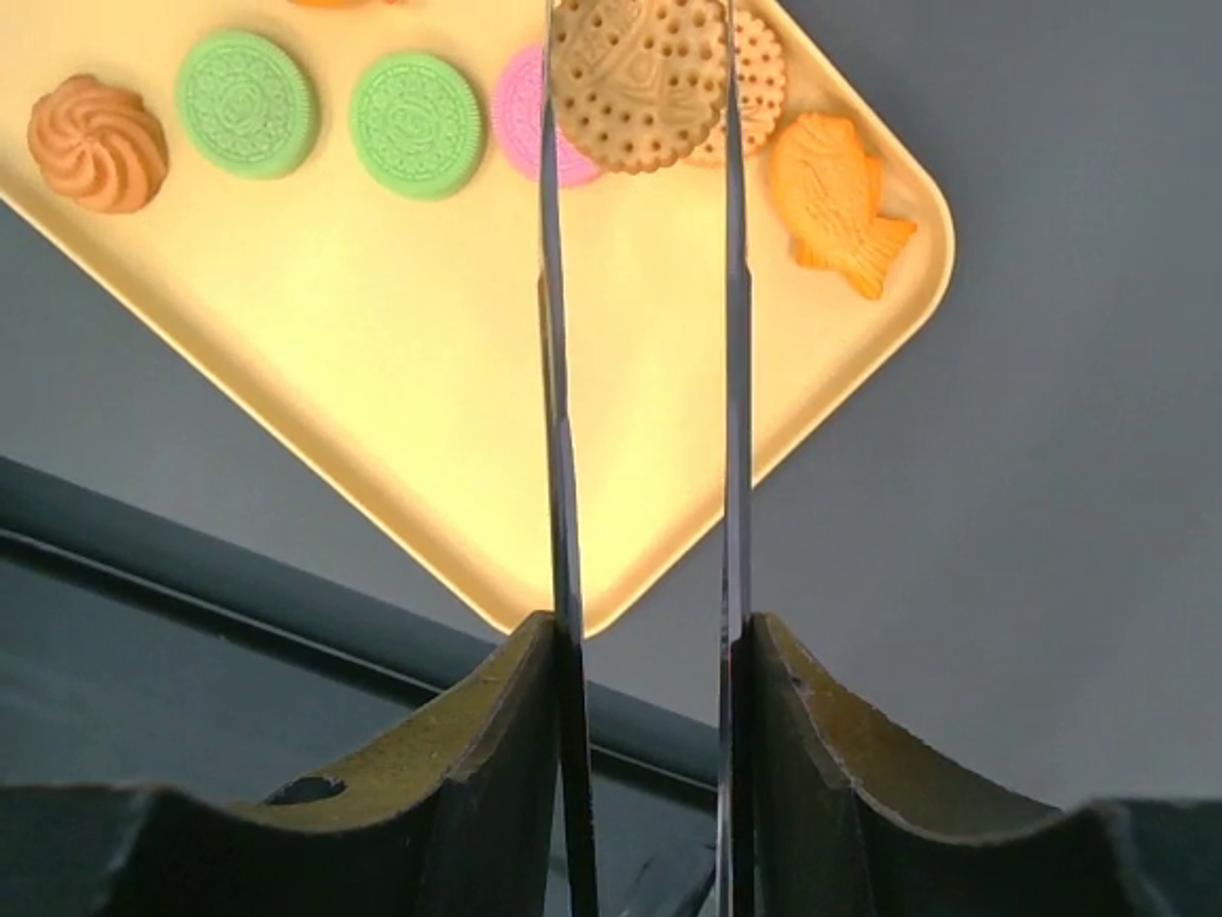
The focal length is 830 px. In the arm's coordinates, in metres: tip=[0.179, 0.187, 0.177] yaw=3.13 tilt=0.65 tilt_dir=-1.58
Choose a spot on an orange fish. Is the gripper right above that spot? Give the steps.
Orange fish: at (827, 178)
Where the gripper would land: (662, 471)
Gap right in the picture: about 0.052 m
Gap up in the picture: about 0.101 m
Picture right, in the arm's axes = (cos(yaw), sin(yaw)) = (cos(3.13), sin(3.13)) = (-1.000, 0.012)
Picture up, in the arm's axes = (-sin(yaw), cos(yaw)) = (-0.012, -1.000)
Move = gap right * picture right + gap up * picture up = 0.052 * (-1.000, 0.012) + 0.101 * (-0.012, -1.000) = (-0.053, -0.100) m
Target = tip + move = (0.179, 0.187) + (-0.053, -0.100) = (0.126, 0.087) m
Length of the move = sqrt((-0.053)^2 + (-0.100)^2) = 0.113 m
Lined up (within 0.02 m)? 0.113 >= 0.02, so no
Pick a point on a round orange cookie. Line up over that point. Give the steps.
Round orange cookie: at (759, 47)
Where the gripper would land: (662, 471)
Gap right in the picture: about 0.029 m
Gap up in the picture: about 0.139 m
Picture right, in the arm's axes = (cos(yaw), sin(yaw)) = (cos(3.13), sin(3.13)) = (-1.000, 0.012)
Picture up, in the arm's axes = (-sin(yaw), cos(yaw)) = (-0.012, -1.000)
Move = gap right * picture right + gap up * picture up = 0.029 * (-1.000, 0.012) + 0.139 * (-0.012, -1.000) = (-0.031, -0.139) m
Target = tip + move = (0.179, 0.187) + (-0.031, -0.139) = (0.148, 0.048) m
Length of the move = sqrt((-0.031)^2 + (-0.139)^2) = 0.142 m
Lined up before moving (within 0.02 m)? 0.142 >= 0.02, so no
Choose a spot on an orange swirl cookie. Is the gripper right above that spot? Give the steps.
Orange swirl cookie: at (96, 142)
Where the gripper would land: (662, 471)
Gap right in the picture: about -0.184 m
Gap up in the picture: about 0.110 m
Picture right, in the arm's axes = (cos(yaw), sin(yaw)) = (cos(3.13), sin(3.13)) = (-1.000, 0.012)
Picture up, in the arm's axes = (-sin(yaw), cos(yaw)) = (-0.012, -1.000)
Move = gap right * picture right + gap up * picture up = -0.184 * (-1.000, 0.012) + 0.110 * (-0.012, -1.000) = (0.183, -0.112) m
Target = tip + move = (0.179, 0.187) + (0.183, -0.112) = (0.362, 0.075) m
Length of the move = sqrt(0.183^2 + (-0.112)^2) = 0.215 m
Lined up (within 0.02 m)? 0.215 >= 0.02, so no
